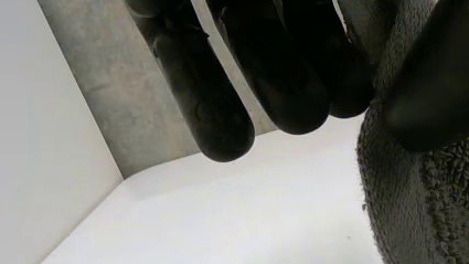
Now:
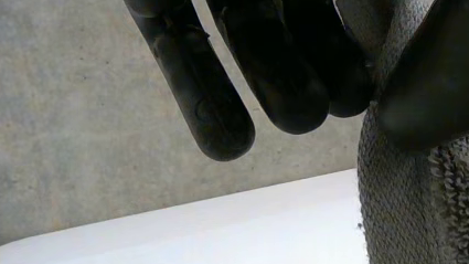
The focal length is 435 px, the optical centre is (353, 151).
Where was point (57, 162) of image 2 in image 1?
[167, 98]
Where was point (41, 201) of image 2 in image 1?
[160, 134]
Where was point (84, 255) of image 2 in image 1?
[198, 182]
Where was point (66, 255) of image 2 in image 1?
[185, 182]
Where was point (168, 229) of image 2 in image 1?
[267, 155]
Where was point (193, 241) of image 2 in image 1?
[290, 167]
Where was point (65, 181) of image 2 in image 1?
[176, 114]
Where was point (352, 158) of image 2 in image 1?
hidden
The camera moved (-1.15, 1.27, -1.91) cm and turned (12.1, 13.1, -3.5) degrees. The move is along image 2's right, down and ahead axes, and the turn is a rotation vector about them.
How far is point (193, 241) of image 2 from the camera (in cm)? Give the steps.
In image 1: (290, 167)
Lens distortion: small
With the camera's turn undone = (290, 167) rotated by (-12.1, -13.1, 3.5) degrees = (175, 258)
Disparity in x = 175 - 193 = -18 px
Pixels from centre = 175 - 353 = -178 px
Depth = (focal length * move right - pixels from centre * move ahead) / disparity = (435 * (-1.15) - (-178) * (-1.91)) / (-18) = (-500.25 - 339.98) / (-18) = -840.23 / (-18) = 46.7 cm
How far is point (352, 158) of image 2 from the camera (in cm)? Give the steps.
In image 1: hidden, so can't triangulate
Depth ≈ 72.3 cm
